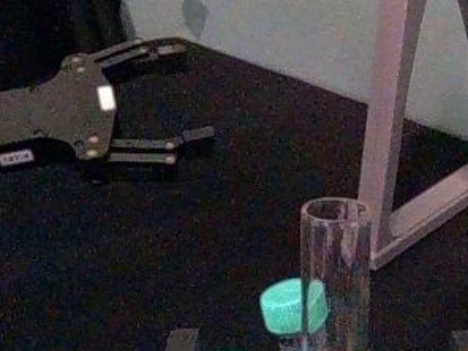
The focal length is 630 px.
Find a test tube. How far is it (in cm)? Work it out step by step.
Pixel: (348, 269)
Edge pixels: (301, 335), (366, 336)
Span in the image = √((366 - 301)² + (336 - 335)²) = 65 px
True span ≈ 1.5 cm
Depth = focal length · true span / span in the image = 630 · 1.5 / 65 = 14.5 cm
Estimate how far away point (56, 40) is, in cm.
95.9
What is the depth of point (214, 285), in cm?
41.2
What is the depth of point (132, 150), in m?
0.345
